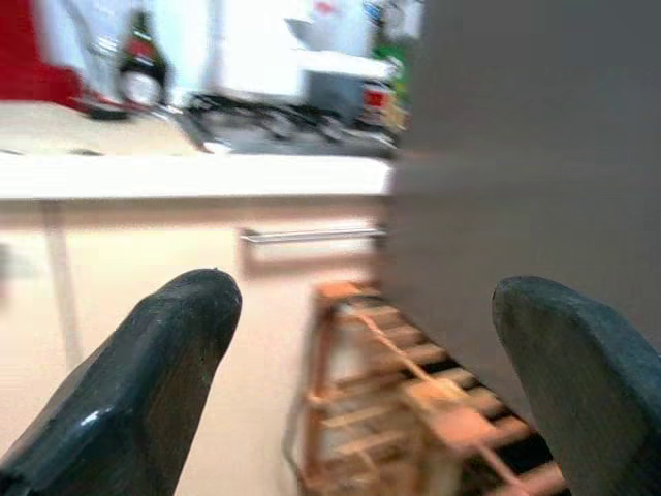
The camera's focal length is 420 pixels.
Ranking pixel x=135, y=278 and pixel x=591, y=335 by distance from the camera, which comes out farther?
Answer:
Pixel x=135, y=278
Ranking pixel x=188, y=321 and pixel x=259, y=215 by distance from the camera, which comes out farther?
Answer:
Pixel x=259, y=215
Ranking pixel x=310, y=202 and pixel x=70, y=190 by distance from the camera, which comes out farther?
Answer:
Pixel x=310, y=202
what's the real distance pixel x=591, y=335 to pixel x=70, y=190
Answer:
45.8 cm
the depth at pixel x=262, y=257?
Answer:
53.4 cm
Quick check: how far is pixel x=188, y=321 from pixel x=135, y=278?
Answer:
45.4 cm
